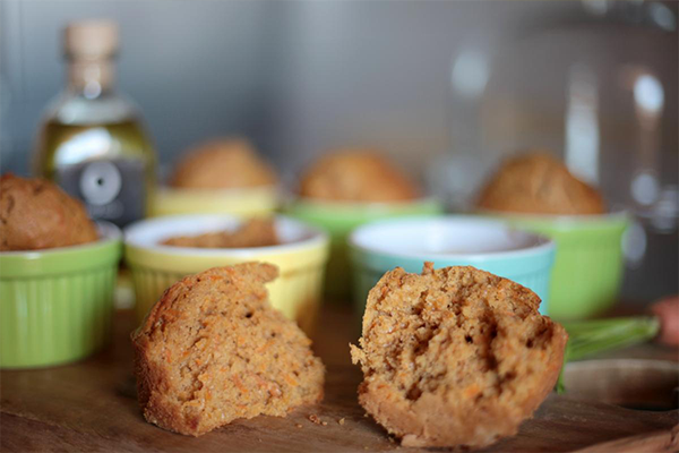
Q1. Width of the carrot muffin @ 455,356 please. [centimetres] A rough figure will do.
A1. approximately 6 centimeters

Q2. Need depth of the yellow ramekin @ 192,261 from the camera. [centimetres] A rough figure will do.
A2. approximately 52 centimeters

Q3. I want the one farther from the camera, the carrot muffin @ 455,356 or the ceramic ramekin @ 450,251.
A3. the ceramic ramekin

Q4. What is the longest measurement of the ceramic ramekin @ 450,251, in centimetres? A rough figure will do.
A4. approximately 9 centimeters

